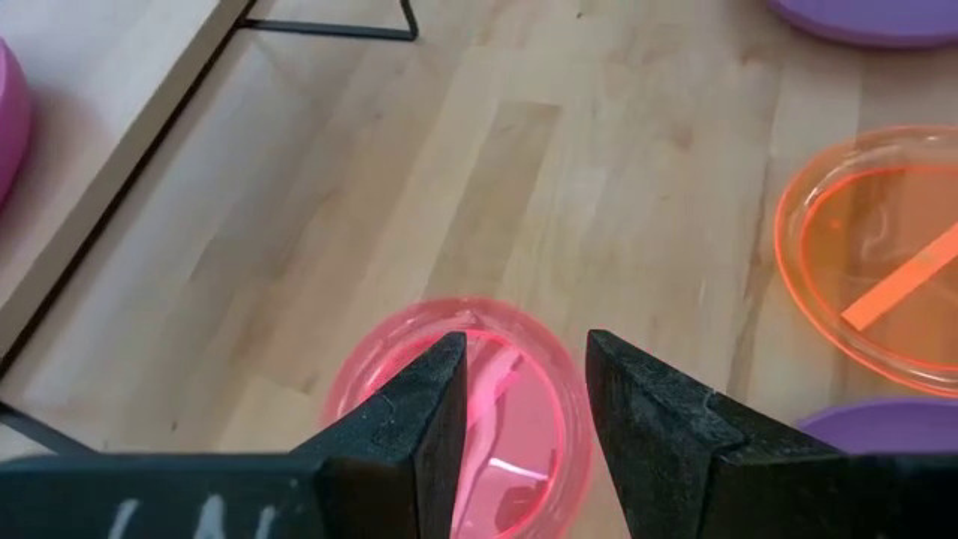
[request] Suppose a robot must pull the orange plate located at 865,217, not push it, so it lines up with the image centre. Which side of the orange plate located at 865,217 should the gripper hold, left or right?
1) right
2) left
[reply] 2
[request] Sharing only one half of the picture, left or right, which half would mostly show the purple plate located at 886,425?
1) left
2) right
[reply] 2
